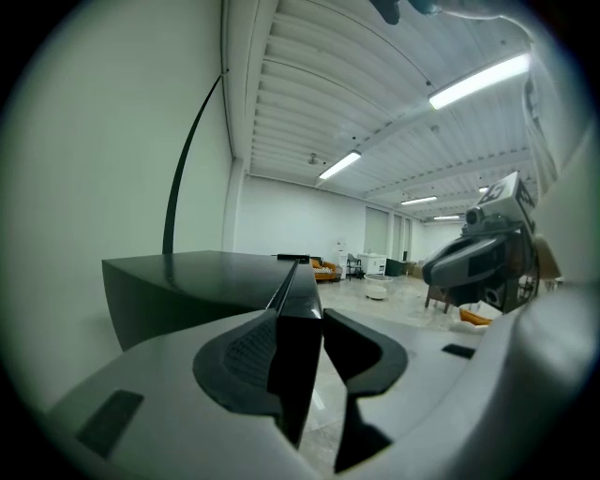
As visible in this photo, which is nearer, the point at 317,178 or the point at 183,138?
the point at 183,138

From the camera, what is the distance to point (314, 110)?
5.209 feet

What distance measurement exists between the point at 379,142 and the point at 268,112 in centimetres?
176.1

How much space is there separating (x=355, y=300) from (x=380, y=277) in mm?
923

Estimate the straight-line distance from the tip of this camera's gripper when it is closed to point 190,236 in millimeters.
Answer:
1315

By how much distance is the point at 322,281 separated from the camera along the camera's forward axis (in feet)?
12.662

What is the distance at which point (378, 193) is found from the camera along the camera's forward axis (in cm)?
421.2

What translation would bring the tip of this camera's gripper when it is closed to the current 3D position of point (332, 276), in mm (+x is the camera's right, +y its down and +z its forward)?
(909, 942, 3693)

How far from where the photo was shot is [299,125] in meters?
1.931

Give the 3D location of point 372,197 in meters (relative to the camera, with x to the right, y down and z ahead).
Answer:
(2.528, -1.477, 4.462)

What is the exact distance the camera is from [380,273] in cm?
477.4

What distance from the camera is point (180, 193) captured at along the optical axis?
0.776 m

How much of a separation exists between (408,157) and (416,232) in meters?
5.316

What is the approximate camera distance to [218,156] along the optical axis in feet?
4.947

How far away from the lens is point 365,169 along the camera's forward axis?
10.197ft

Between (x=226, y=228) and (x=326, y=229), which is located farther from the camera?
(x=326, y=229)

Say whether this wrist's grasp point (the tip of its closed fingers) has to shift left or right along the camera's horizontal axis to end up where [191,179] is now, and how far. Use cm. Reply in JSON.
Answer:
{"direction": "left", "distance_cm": 85.3}

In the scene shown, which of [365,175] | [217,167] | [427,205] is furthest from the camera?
[427,205]

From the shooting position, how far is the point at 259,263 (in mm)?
316

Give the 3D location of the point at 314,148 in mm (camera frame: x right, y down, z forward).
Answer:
(309, -1840, 2552)

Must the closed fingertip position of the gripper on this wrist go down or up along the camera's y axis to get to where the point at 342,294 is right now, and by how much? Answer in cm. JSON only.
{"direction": "down", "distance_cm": 116.8}

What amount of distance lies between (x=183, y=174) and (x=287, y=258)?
968 mm

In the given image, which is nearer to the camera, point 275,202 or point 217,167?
point 217,167

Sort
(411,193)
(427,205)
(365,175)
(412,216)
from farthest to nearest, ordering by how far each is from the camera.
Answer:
(412,216) > (427,205) > (411,193) > (365,175)

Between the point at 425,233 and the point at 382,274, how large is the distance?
397.9cm

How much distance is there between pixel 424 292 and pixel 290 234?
408.0 cm

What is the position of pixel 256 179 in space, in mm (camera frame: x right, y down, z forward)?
(-1178, -1677, 3658)
